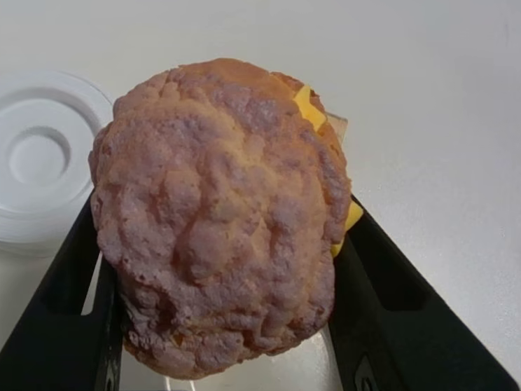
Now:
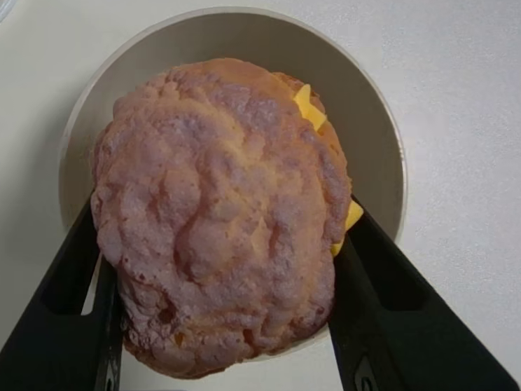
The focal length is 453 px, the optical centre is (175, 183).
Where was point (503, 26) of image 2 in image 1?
[491, 224]
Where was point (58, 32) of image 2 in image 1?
hidden
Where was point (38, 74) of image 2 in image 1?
hidden
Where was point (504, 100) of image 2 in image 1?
[503, 284]
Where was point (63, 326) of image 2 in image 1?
on the gripper
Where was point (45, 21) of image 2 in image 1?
hidden
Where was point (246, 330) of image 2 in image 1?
on the gripper
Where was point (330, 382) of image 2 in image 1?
out of view
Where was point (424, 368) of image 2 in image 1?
on the gripper
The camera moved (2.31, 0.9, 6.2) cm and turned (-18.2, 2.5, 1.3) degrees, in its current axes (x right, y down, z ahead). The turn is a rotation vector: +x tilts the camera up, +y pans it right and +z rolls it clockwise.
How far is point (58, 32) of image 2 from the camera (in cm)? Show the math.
Same point in image 1: hidden, so can't triangulate
Depth ≈ 21.0 cm
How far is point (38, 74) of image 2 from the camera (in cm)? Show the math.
Same point in image 1: hidden, so can't triangulate
Depth ≈ 20.9 cm
